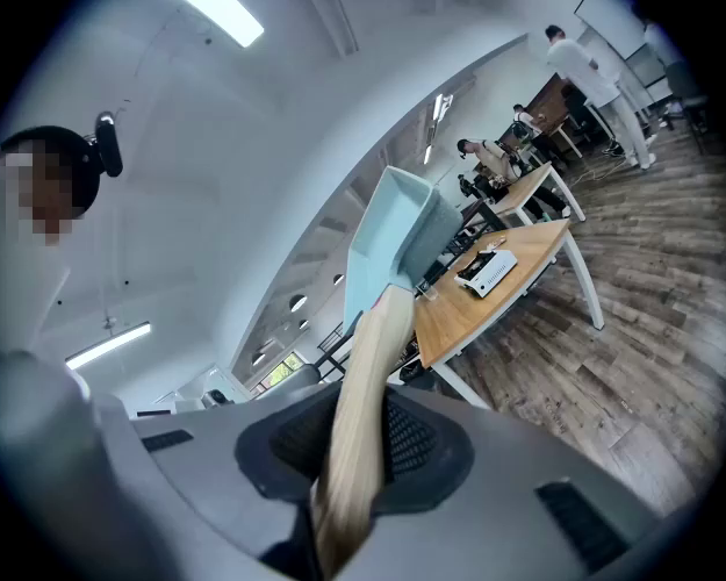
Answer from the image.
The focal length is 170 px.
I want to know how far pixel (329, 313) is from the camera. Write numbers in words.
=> seven hundred fourteen centimetres
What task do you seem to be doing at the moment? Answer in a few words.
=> Holding a light blue pan by its handle
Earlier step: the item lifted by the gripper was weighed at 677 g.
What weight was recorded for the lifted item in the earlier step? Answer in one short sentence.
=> The recorded weight was 677 g.
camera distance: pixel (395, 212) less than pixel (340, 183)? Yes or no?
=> yes
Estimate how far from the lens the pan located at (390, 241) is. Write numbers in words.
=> twenty-two centimetres
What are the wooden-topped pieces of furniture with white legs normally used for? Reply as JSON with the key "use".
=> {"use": "holding or working on things placed on top"}
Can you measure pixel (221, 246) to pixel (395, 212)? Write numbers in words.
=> two hundred eighty-three centimetres
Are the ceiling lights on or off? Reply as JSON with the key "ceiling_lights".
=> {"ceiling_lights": "on"}
